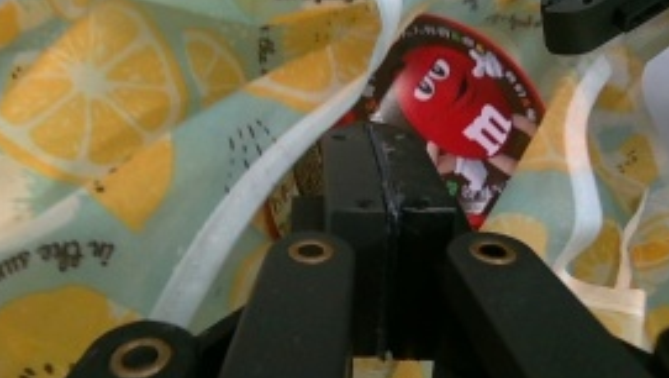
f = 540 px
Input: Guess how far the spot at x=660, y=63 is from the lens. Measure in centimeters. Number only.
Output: 31.9
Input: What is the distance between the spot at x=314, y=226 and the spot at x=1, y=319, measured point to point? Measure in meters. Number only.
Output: 0.056
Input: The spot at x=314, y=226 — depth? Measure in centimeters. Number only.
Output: 9.3
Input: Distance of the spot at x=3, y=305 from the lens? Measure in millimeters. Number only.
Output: 90
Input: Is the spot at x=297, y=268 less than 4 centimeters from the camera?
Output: no
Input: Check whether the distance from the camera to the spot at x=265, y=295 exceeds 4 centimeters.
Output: yes
